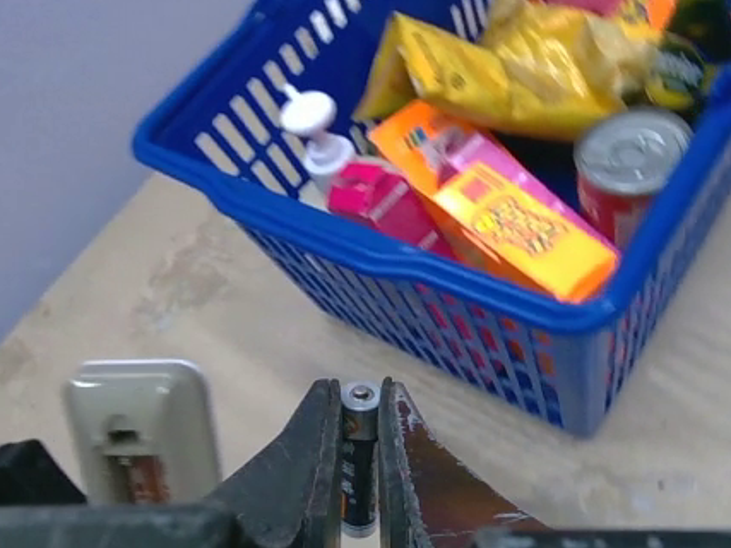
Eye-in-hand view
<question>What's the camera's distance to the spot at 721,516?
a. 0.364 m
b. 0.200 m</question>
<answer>a</answer>
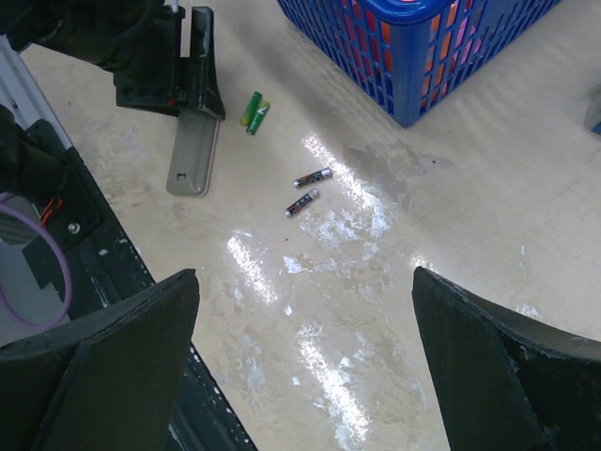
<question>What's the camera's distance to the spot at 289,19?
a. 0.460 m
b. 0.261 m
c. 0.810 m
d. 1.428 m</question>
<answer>a</answer>
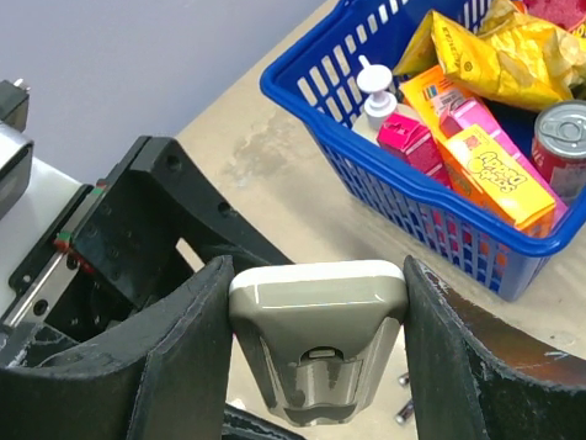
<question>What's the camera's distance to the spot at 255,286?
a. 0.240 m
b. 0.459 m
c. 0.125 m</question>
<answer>c</answer>
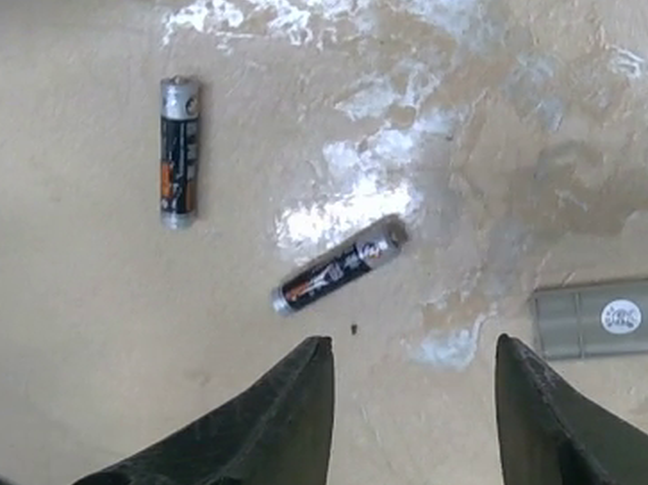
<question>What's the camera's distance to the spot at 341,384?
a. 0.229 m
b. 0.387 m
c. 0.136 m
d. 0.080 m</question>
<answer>a</answer>
